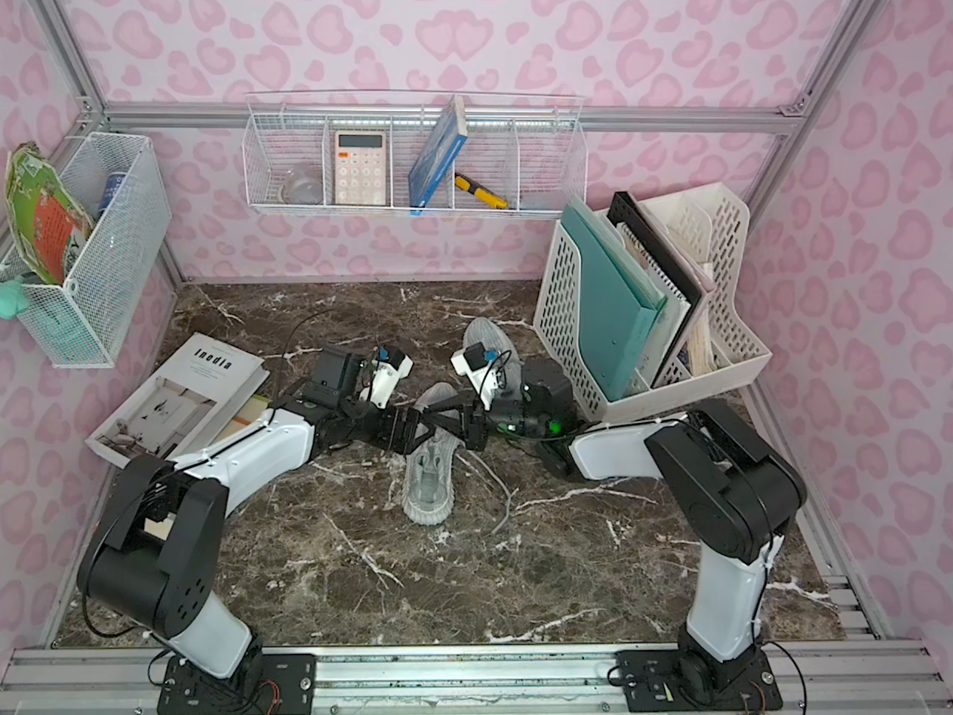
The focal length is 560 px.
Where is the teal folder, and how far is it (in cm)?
(622, 298), 78.4 cm
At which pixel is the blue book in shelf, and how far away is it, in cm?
(431, 172), 91.8 cm
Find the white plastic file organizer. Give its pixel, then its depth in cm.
(705, 223), 95.4 cm
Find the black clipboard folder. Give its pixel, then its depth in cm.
(625, 208), 90.7 cm
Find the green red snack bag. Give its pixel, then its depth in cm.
(45, 220), 76.2 cm
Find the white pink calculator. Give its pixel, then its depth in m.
(360, 156), 0.966 m
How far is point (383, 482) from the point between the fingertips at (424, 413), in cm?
15.3
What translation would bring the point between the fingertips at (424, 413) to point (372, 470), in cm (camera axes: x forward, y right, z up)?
7.4, -8.7, -10.8
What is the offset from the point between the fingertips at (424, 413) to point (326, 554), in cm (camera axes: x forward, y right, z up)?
-1.5, -15.0, -21.3
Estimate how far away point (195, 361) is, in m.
1.051
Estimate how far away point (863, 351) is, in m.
0.884
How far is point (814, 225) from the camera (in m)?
0.984
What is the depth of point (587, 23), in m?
0.877
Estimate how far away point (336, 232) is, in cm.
118.9
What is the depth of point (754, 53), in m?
0.912
